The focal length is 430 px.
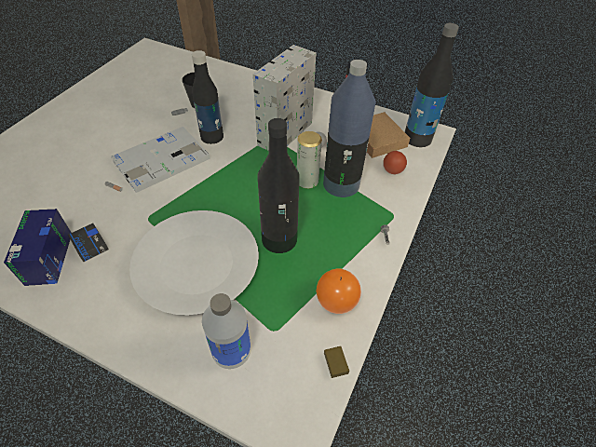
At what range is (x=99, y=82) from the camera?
50.11 inches

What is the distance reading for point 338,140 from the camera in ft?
2.866

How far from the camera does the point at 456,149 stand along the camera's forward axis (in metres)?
2.546

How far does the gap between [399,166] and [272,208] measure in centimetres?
38.3

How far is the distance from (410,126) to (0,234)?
976 millimetres

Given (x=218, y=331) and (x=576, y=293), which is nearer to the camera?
(x=218, y=331)

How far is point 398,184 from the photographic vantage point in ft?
3.364

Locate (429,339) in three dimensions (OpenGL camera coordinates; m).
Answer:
(0.547, -0.481, -1.767)

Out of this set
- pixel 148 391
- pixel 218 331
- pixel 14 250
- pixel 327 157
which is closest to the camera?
pixel 218 331

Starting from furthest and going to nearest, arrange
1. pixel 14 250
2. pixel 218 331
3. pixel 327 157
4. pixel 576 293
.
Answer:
pixel 576 293 > pixel 327 157 > pixel 14 250 > pixel 218 331

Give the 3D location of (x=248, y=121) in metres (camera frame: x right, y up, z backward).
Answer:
(-0.137, 0.280, -1.169)

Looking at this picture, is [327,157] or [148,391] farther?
[327,157]

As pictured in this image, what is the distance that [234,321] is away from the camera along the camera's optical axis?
63.9cm

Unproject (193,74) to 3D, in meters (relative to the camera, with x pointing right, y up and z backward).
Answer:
(-0.290, 0.413, -1.177)

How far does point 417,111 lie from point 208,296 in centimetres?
66.6

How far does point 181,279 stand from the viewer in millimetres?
836

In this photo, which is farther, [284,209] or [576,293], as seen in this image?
[576,293]

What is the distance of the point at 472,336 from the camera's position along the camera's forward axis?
1.779 meters

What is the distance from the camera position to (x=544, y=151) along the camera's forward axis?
2.554 metres

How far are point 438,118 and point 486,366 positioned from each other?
1.125 meters

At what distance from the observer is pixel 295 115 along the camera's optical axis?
1068 millimetres

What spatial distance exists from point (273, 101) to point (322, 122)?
0.242 metres

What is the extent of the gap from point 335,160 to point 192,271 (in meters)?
0.378
